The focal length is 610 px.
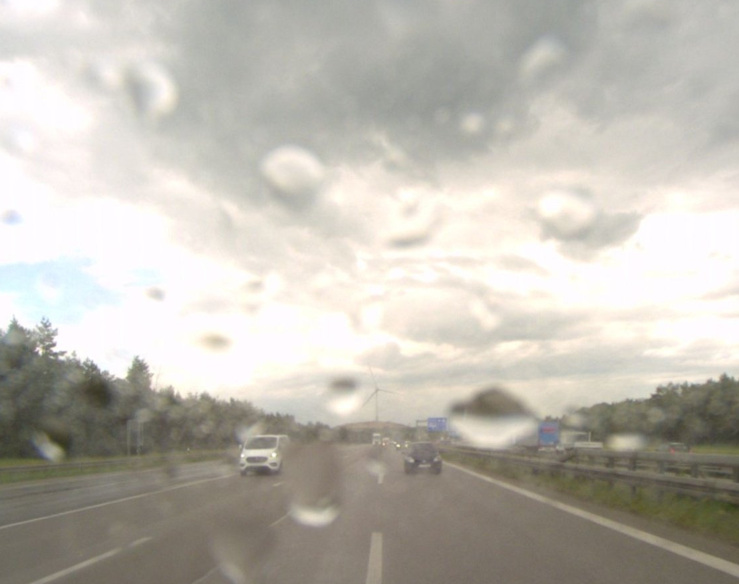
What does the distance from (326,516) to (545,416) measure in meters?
63.5

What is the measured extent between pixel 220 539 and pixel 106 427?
59551 mm

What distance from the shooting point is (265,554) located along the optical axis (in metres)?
8.33

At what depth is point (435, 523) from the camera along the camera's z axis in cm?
1121

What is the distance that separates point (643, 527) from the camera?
32.4ft

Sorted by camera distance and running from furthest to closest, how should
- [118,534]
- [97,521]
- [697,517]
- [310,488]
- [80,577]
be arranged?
[310,488], [97,521], [118,534], [697,517], [80,577]

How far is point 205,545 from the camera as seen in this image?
9.11 meters

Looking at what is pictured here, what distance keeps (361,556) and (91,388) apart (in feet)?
203

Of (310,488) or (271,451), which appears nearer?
(310,488)

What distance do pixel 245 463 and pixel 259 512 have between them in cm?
1521

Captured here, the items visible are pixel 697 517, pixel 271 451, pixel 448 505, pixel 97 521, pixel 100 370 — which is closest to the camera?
pixel 697 517

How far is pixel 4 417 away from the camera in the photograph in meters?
45.3

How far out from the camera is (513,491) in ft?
55.1

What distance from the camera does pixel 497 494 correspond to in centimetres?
1615

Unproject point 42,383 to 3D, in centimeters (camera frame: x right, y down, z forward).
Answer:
(-2680, 752, 4921)

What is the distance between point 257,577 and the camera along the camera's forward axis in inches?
270

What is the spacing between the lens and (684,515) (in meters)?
9.34

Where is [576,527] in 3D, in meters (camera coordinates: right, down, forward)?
(3.68, 4.13, 10.10)

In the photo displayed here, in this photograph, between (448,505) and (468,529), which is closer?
(468,529)

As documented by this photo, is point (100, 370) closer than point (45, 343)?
No

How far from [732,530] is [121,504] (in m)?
15.2

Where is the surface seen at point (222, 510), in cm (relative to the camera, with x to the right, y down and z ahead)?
(-366, 534, 1416)

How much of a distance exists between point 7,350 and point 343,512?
46846 mm
